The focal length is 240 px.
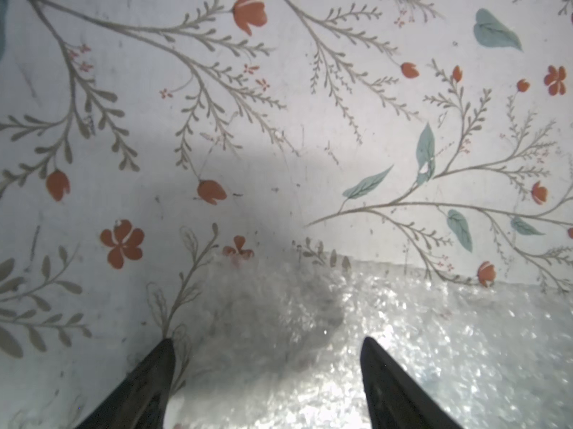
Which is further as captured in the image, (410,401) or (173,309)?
(173,309)

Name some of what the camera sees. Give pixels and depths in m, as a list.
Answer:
- wrap (462, 353): 0.131 m

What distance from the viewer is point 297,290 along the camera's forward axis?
0.109 m

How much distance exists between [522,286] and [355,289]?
9.7 cm

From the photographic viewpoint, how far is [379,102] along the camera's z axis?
121mm

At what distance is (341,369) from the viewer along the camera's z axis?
0.114 meters

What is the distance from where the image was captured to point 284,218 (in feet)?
0.355

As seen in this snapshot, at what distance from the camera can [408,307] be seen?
0.123 meters

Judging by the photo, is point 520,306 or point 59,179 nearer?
point 59,179

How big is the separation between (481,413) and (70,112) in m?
0.232

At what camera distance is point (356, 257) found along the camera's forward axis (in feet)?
0.383

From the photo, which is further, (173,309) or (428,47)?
(428,47)

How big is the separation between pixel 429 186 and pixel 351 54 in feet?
0.234

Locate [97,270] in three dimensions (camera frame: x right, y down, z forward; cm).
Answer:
(-7.5, 2.1, 8.9)

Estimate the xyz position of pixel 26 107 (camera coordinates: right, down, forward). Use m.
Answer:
(-0.099, -0.038, 0.083)

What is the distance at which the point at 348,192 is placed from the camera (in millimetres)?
116

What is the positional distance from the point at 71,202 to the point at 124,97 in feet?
0.145

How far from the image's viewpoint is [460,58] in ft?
0.435
